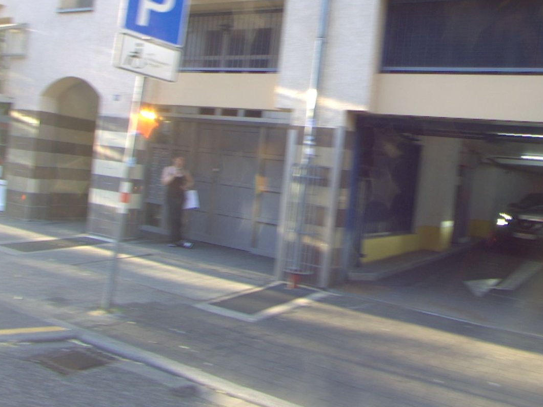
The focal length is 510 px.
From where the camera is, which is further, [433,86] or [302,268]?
[302,268]

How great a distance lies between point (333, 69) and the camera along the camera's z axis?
6610 millimetres

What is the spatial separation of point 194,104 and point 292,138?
1.65 meters

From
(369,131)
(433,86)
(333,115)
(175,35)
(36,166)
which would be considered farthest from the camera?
(36,166)

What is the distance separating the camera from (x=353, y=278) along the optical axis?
7222 mm

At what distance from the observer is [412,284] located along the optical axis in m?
7.39

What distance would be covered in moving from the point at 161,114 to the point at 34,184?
3.50 metres

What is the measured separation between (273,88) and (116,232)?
368 cm

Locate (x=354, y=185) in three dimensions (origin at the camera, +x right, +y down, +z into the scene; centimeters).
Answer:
(116, -24, 694)

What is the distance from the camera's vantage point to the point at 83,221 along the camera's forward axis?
11.3m

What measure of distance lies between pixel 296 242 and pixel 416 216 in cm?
452

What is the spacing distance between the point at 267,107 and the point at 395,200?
10.9ft

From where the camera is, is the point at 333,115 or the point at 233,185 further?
the point at 233,185

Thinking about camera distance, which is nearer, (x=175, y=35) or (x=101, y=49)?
(x=175, y=35)

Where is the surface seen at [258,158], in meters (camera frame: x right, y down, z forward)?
(-0.20, -0.76, 9.01)

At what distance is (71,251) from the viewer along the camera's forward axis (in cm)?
815

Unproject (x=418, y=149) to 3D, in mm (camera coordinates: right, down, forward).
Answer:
(2990, -1061, 9983)

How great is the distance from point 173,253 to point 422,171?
17.0 ft

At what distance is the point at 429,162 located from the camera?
34.0 ft

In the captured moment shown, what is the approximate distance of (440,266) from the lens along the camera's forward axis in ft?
30.4

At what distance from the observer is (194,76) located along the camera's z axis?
8269 mm

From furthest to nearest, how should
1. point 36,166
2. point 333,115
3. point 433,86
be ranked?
point 36,166 > point 333,115 > point 433,86

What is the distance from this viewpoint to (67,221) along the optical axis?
11041 millimetres
